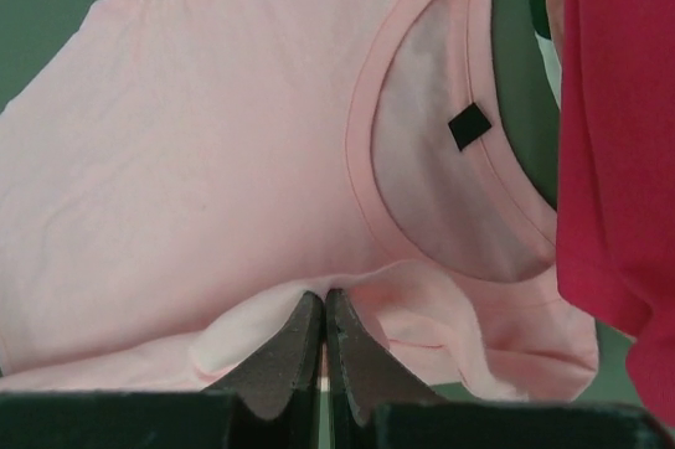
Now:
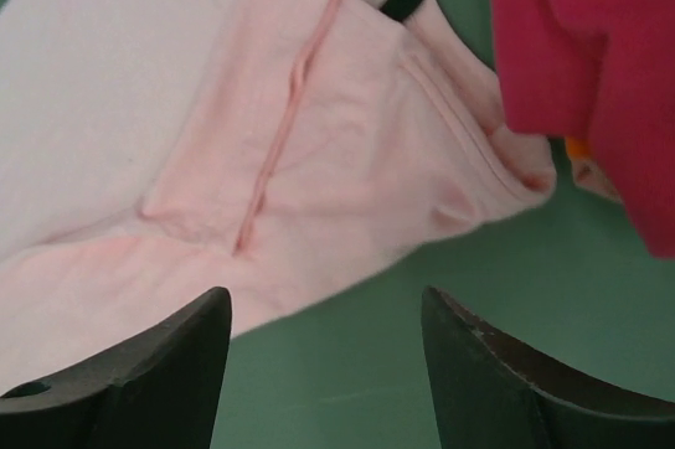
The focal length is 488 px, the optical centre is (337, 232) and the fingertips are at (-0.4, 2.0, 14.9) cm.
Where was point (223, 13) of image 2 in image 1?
[297, 90]
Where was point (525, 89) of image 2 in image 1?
[579, 280]
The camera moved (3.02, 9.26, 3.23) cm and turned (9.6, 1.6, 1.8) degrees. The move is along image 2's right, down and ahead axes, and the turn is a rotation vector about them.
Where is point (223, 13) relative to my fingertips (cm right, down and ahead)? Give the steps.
Match in image 1: (297, 90)
Lens distortion: small
With the camera's turn undone = (297, 90) rotated by (-9.6, -1.6, -1.8) degrees = (282, 177)
Parallax in y = 177 - 13 = 164 px
Pixels from centre = 177 - 232 = -55 px
Depth = (focal length * move down - pixels from centre * move ahead) / parallax = (488 * 9.26 - (-55) * 3.23) / 164 = (4518.88 - (-177.65)) / 164 = 4696.53 / 164 = 28.6 cm
Right of the camera = (x - centre x) * depth / focal length = (223 - 337) * 28.6 / 488 = -6.7 cm
Down from the camera = (y - centre y) * depth / focal length = (13 - 232) * 28.6 / 488 = -12.8 cm
From the fingertips = (right, down, depth) - fingertips = (-6.7, -12.8, 28.6) - (-0.4, 2.0, 14.9) = (-6.3, -14.8, 13.7) cm
Between the fingers? no
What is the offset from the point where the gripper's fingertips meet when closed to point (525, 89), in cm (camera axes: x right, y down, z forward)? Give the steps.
Match in image 1: (579, 280)
Lens distortion: small
With the camera's turn undone = (579, 280) rotated by (-9.6, -1.6, -1.8) degrees = (572, 356)
Parallax in y = 356 - 89 = 267 px
Pixels from centre = 356 - 232 = 124 px
Depth = (focal length * move down - pixels from centre * move ahead) / parallax = (488 * 9.26 - 124 * 3.23) / 267 = (4518.88 - 400.52) / 267 = 4118.36 / 267 = 15.4 cm
Right of the camera = (x - centre x) * depth / focal length = (525 - 337) * 15.4 / 488 = 5.9 cm
Down from the camera = (y - centre y) * depth / focal length = (89 - 232) * 15.4 / 488 = -4.5 cm
From the fingertips = (right, down, depth) - fingertips = (5.9, -4.5, 15.4) - (-0.4, 2.0, 14.9) = (6.3, -6.5, 0.5) cm
Between the fingers? no
